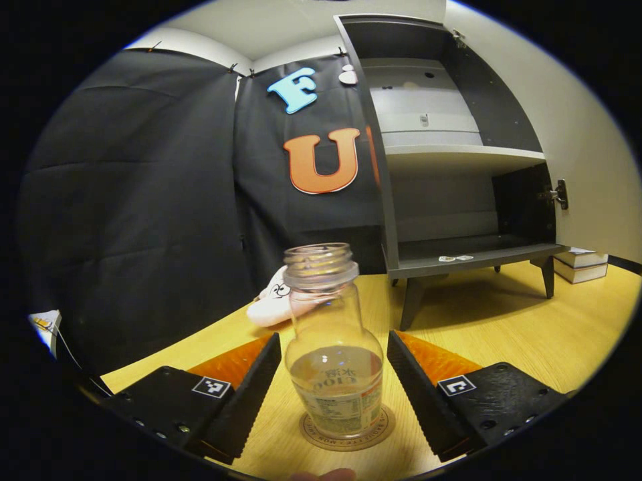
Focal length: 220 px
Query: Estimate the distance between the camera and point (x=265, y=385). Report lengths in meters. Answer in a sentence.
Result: It's about 0.095 meters away.
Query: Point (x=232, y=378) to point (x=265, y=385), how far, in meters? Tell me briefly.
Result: Looks like 0.029 meters.
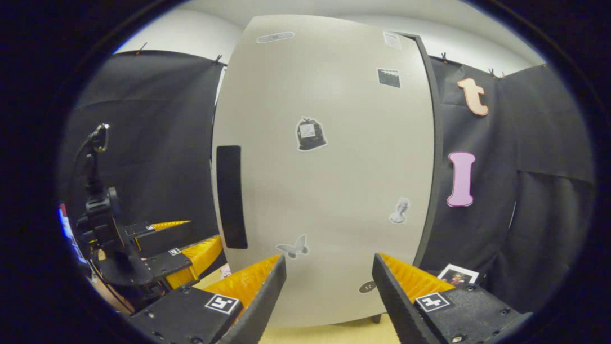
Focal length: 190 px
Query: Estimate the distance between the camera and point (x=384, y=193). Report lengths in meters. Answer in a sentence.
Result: It's about 0.263 meters away.
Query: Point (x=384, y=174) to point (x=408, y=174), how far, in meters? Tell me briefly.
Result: Looks like 0.048 meters.
